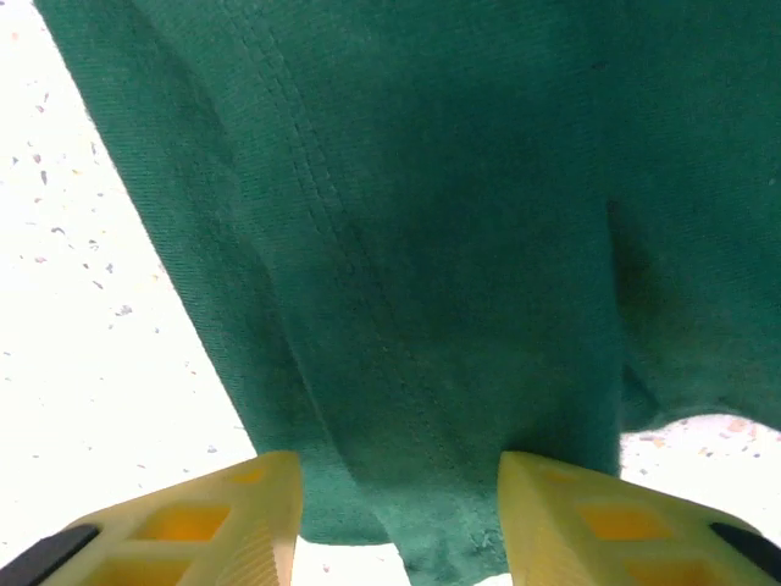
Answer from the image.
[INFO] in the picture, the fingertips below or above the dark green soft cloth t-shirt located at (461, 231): Below.
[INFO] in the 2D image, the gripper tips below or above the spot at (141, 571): Above.
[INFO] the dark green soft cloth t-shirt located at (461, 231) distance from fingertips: 49 millimetres.
